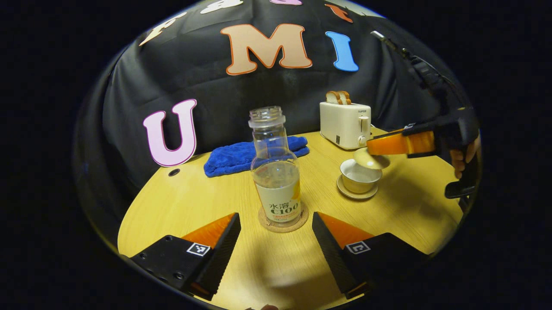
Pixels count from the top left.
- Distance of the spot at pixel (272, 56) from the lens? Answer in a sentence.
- In this image, the depth of the spot at pixel (272, 56) is roughly 37.9 centimeters.
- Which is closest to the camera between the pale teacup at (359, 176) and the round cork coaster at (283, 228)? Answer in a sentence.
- Between the pale teacup at (359, 176) and the round cork coaster at (283, 228), the one more in the foreground is the round cork coaster.
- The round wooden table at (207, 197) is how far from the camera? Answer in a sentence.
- The round wooden table at (207, 197) sits 27.7 centimeters from the camera.
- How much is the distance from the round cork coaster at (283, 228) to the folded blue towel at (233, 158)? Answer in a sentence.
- The distance of the round cork coaster at (283, 228) from the folded blue towel at (233, 158) is about 26.2 centimeters.
